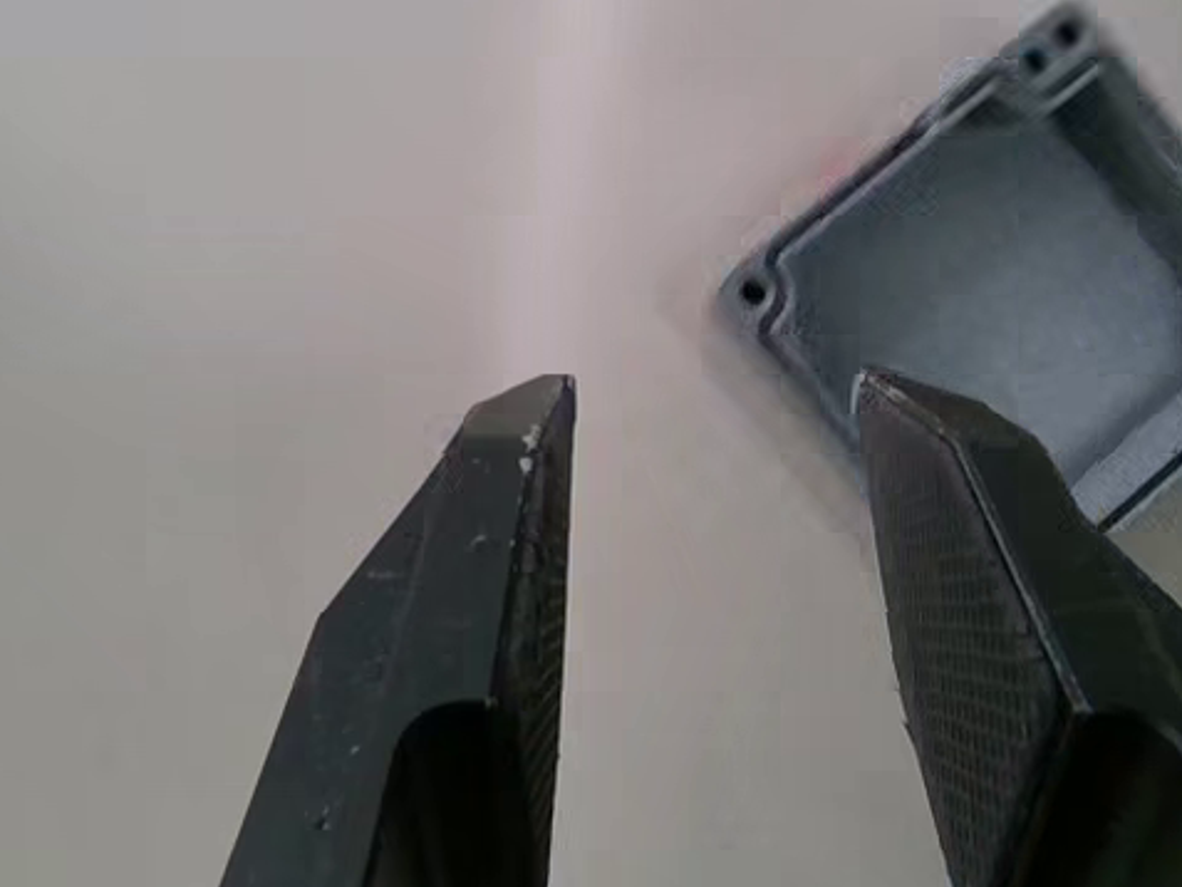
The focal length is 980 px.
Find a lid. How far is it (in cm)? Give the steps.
Pixel: (1022, 301)
Edges: (892, 144), (1173, 477)
Size in the image = √((1173 − 892)² + (477 − 144)²) = 436 px
Real size ≈ 6.8 cm
Depth = focal length × real size / size in the image = 980 × 6.8 / 436 = 15.3 cm
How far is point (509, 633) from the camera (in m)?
0.063
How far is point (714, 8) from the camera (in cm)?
17.0
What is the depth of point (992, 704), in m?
0.065
